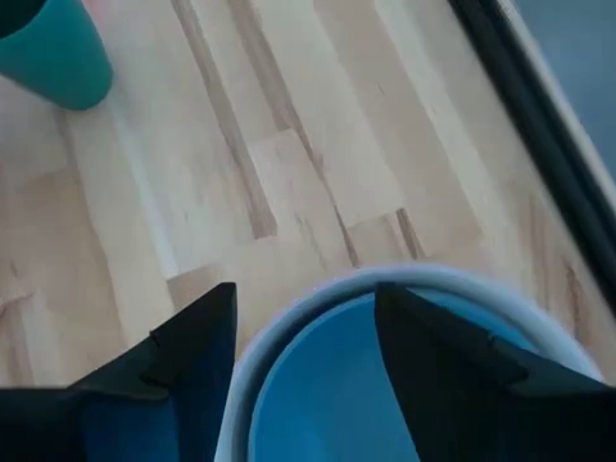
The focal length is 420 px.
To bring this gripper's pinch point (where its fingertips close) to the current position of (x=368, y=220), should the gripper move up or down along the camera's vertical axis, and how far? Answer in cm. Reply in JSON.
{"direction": "up", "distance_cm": 2.6}

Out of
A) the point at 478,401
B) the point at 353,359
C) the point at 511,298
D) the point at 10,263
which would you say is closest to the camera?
the point at 478,401

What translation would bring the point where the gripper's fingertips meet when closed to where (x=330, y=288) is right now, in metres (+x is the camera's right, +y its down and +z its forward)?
(0.010, 0.009, 0.094)

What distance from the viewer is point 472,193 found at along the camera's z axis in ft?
1.001

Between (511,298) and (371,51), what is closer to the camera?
(511,298)

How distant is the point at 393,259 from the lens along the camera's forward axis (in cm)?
29.5

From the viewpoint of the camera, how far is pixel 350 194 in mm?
303

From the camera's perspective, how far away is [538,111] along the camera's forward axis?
0.303m

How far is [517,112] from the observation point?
311mm

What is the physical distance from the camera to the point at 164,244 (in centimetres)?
29.2

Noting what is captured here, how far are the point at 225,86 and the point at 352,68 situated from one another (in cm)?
9.7

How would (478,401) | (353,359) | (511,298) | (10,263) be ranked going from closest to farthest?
(478,401), (511,298), (353,359), (10,263)

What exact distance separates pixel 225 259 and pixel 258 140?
9.1 centimetres

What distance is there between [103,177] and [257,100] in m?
0.129

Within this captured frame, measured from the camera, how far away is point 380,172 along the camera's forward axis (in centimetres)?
30.6

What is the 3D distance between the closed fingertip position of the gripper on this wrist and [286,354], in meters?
0.105

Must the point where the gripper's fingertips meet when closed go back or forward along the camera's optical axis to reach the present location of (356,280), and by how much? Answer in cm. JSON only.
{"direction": "forward", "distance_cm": 9.6}

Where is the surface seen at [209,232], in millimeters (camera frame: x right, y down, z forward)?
(-70, 1, 294)

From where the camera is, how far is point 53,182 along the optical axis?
297 millimetres

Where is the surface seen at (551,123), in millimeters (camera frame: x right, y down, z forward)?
(166, -73, 299)

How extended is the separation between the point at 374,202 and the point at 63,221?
22.7cm

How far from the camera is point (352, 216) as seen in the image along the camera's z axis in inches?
11.80

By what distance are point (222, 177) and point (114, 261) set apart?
0.098 m

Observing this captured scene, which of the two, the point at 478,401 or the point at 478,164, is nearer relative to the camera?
the point at 478,401

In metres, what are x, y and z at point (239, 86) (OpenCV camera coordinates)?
(-0.053, -0.110, 0.315)

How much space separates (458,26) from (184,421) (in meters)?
0.352
